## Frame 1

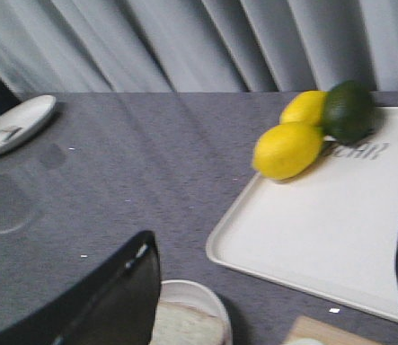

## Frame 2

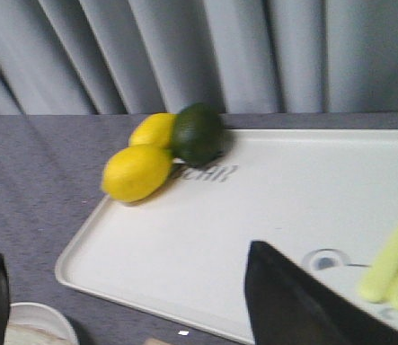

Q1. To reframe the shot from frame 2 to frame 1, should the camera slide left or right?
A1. Left

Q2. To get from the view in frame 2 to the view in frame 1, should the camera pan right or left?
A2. Left

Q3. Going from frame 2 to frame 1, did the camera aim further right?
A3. No

